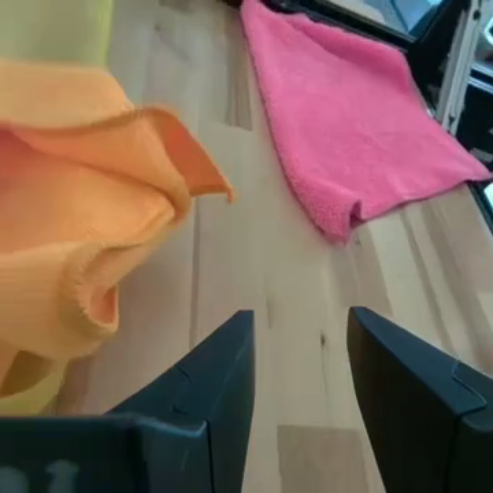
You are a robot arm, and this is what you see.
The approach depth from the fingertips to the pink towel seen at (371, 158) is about 29 cm.
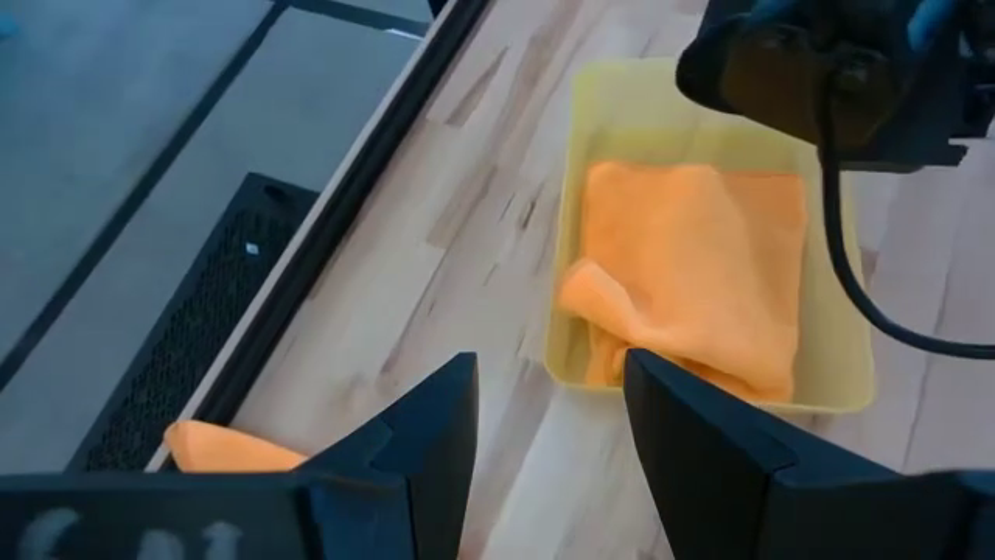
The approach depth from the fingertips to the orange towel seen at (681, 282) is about 22 cm.
